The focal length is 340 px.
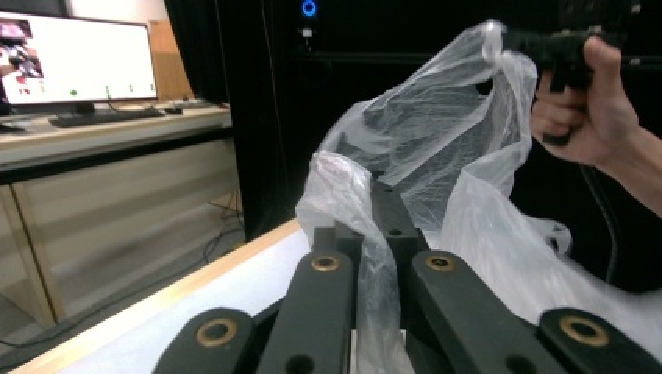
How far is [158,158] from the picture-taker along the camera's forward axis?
1.586 meters

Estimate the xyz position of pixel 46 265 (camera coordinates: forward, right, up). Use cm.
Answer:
(131.3, -111.5, -30.7)

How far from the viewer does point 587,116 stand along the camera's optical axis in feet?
1.090

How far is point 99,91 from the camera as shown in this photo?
60.93 inches

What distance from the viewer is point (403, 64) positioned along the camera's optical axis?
124.4 cm

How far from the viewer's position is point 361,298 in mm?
81

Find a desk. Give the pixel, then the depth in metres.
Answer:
(114,173), 1.441 metres

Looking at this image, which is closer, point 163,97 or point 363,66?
point 363,66

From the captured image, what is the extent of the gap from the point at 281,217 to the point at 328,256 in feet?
5.544

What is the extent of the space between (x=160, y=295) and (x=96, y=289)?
4.531ft

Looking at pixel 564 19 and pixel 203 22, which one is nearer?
pixel 564 19

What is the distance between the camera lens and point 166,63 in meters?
2.074

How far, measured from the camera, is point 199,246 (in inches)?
76.21

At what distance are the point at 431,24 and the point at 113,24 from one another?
1.393 m

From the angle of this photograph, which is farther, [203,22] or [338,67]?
[203,22]

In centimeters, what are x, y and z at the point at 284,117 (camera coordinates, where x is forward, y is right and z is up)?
(155.3, -21.2, 32.0)

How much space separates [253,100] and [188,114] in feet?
1.274

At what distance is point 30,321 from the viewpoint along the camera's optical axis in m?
1.374
